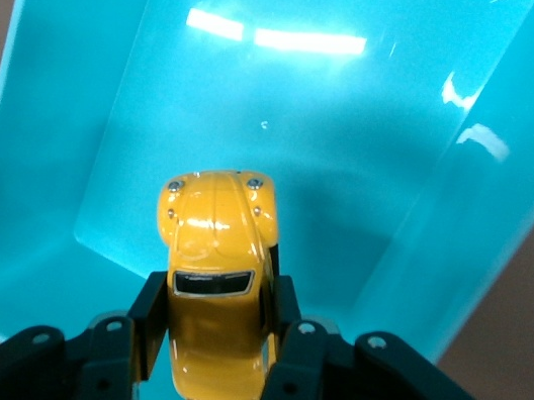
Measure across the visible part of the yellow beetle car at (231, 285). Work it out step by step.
Actual size ≈ 4.1 cm
Endpoints: (166, 287), (275, 284)
Size in pixels = sqrt((275 - 166)^2 + (287 - 284)^2) = 109 px
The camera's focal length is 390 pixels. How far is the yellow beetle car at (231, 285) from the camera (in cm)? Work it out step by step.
Distance = focal length * actual size / size in pixels = 390 * 4.1 / 109 = 14.7 cm
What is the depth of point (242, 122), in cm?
26.8
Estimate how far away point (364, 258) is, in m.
0.266
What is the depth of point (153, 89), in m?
0.275
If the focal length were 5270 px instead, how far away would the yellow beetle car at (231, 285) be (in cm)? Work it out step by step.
Distance = focal length * actual size / size in pixels = 5270 * 4.1 / 109 = 198.2 cm
